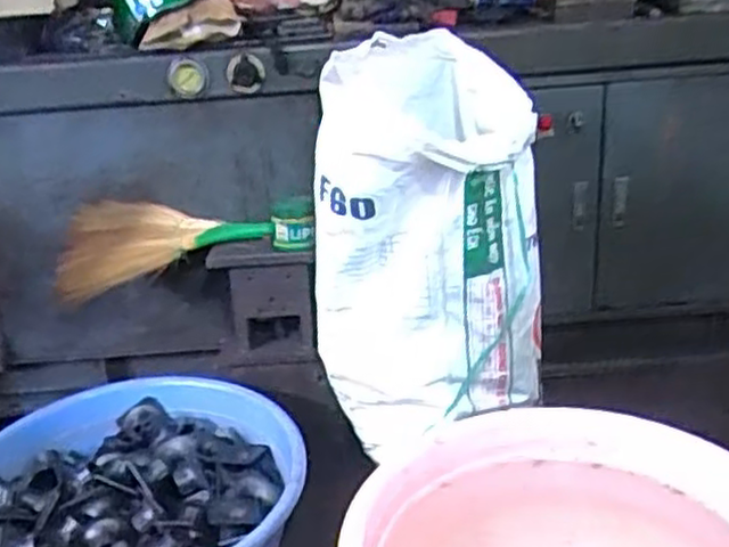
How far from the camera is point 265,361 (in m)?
1.733

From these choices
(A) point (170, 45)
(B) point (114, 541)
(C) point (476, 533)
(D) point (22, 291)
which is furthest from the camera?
(D) point (22, 291)

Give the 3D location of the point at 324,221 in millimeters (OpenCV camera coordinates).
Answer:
(-71, -90, 1434)

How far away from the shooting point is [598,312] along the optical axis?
2.019 meters

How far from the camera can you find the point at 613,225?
1.960m

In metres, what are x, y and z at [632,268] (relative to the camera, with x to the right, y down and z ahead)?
(0.644, -0.012, 1.995)

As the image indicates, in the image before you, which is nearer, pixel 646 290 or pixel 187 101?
pixel 187 101

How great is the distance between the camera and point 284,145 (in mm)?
1690

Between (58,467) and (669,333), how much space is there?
1.410 metres

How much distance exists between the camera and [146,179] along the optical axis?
5.592 feet

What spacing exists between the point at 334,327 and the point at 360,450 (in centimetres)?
25.9

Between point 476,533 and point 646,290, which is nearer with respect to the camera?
point 476,533

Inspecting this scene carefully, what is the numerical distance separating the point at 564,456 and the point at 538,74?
106.5 cm

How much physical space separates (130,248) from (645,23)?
117.6cm

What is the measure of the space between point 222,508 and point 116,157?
0.748 metres

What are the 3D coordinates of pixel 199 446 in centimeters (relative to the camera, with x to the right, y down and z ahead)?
(-32.5, 34.1, 162.1)

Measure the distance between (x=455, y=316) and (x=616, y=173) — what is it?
2.268 feet

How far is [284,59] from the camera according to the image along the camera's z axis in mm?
1714

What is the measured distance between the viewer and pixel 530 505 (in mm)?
916

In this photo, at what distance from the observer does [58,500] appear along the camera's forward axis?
145.8 centimetres

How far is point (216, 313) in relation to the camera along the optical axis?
174.4 centimetres

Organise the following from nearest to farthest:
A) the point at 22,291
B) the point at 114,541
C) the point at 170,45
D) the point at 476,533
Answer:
the point at 476,533 < the point at 114,541 < the point at 170,45 < the point at 22,291

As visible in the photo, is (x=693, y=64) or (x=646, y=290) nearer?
(x=693, y=64)
